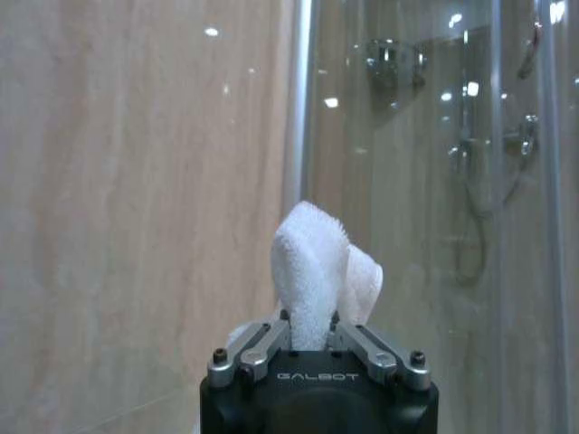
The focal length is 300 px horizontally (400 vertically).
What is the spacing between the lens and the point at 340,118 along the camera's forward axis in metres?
0.648

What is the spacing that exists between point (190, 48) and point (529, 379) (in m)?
0.639

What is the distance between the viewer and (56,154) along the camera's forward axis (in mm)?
280

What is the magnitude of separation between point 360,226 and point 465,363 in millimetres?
252

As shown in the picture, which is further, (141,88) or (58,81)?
(141,88)

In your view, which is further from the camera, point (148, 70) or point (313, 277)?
point (148, 70)

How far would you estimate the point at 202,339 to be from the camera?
1.463 ft

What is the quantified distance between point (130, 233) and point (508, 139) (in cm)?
59.4

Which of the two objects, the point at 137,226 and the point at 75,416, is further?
the point at 137,226

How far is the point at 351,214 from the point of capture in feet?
1.999

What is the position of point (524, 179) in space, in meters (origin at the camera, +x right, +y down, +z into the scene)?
(0.388, -0.049, 0.490)

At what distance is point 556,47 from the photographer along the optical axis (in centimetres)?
49.1

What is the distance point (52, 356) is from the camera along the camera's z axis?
0.279 metres

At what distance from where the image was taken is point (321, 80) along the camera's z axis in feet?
2.229

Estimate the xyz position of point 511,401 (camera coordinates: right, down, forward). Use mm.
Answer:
(345, 216, 460)

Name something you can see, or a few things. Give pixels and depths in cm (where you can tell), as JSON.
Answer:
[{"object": "white towel", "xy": [317, 271], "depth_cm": 17.9}, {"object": "beige tiled wall", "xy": [136, 199], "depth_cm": 35.1}, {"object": "glass shower screen", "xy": [434, 181]}]

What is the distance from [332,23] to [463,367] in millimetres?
596

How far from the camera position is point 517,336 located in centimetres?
46.7
